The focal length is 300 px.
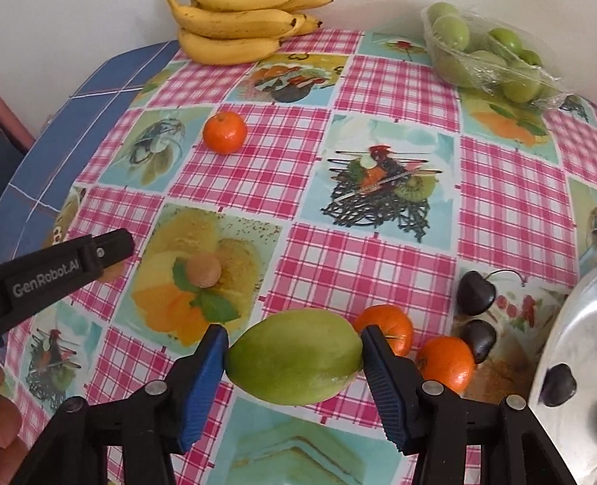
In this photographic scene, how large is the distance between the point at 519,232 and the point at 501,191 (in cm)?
3.8

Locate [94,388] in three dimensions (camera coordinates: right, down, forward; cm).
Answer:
(-16.8, 11.9, 18.0)

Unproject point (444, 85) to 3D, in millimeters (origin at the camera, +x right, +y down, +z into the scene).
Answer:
(163, -176, 268)

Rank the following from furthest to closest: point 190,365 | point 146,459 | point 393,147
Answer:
point 393,147
point 190,365
point 146,459

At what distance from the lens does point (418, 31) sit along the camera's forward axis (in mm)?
314

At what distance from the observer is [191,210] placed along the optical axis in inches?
9.37

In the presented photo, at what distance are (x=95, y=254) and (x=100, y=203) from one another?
217 mm

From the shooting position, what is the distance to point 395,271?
192 millimetres

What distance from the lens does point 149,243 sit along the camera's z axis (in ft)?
0.763

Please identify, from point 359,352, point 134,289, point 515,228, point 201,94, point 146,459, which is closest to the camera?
point 146,459

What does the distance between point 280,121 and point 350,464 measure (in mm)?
285

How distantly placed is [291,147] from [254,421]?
21.8 cm

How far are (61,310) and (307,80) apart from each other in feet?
1.154

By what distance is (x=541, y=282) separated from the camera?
16.8 centimetres

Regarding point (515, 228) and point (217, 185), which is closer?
point (515, 228)

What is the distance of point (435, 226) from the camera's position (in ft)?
0.661

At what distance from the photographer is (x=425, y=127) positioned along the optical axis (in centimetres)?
24.0

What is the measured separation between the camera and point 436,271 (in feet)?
0.615

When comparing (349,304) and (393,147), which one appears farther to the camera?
(393,147)

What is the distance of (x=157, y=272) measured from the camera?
21.9 centimetres

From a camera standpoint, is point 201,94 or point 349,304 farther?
point 201,94

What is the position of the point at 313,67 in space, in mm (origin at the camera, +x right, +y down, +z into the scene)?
(19, -207, 307)

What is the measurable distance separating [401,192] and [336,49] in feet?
0.777
